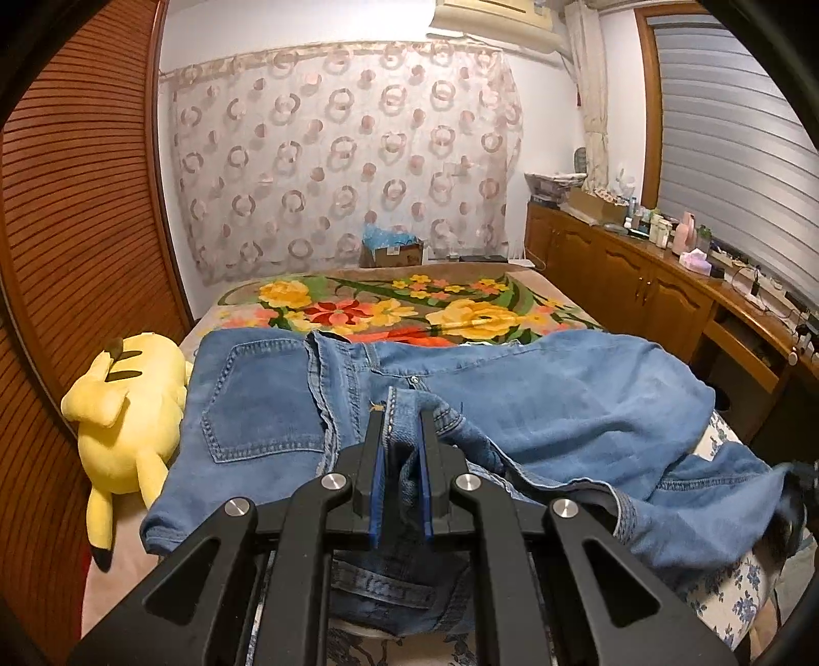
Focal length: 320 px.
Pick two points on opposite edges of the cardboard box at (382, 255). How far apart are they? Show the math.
Actual span ≈ 37.9 cm
Endpoints: (360, 256), (422, 255)
Span in the image = √((422 − 360)² + (256 − 255)²) = 62 px
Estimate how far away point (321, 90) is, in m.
1.359
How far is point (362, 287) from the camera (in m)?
1.199
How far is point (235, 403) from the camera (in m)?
0.256
